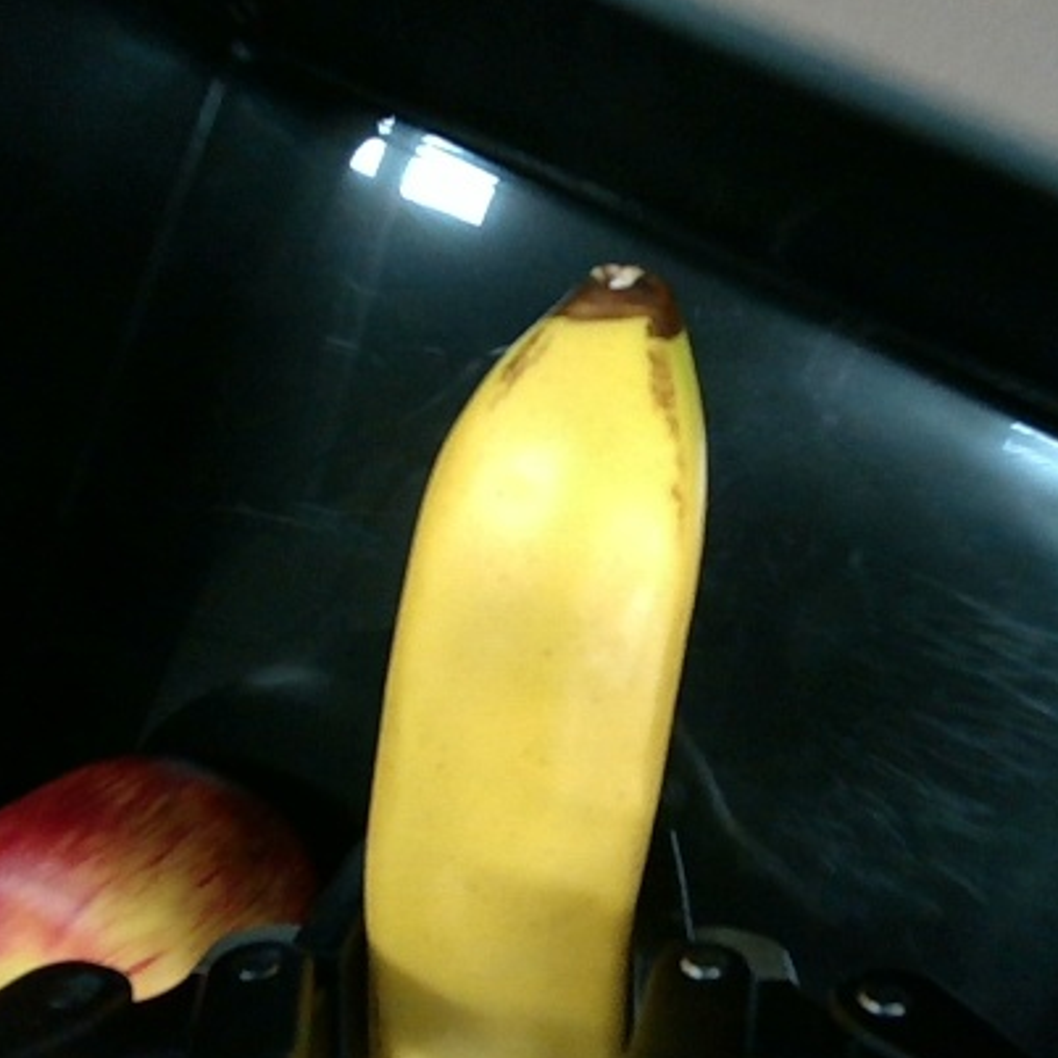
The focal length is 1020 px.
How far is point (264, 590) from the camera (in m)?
0.234
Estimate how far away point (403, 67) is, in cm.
19.1
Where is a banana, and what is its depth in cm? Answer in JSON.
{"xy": [548, 598], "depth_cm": 11.3}
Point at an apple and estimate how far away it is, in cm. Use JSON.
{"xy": [132, 861], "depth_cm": 18.2}
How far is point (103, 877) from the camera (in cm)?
17.8
